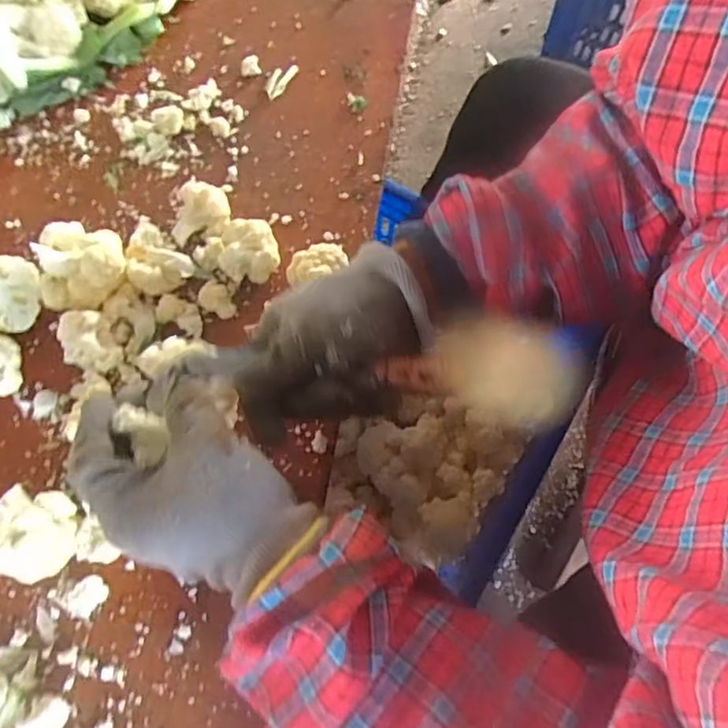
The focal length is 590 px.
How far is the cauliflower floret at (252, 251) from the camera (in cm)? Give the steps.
Edges: (254, 219), (254, 284)
Physical size ~ 5.0 cm
Apparent size = 284 - 219 = 65 px
Distance from the camera = focal length * physical size / apparent size = 590 * 5.0 / 65 = 45.4 cm
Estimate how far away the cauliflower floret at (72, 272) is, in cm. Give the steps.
Edges: (30, 248), (123, 248)
Physical size ~ 7.0 cm
Apparent size = 123 - 30 = 93 px
Distance from the camera = focal length * physical size / apparent size = 590 * 7.0 / 93 = 44.4 cm
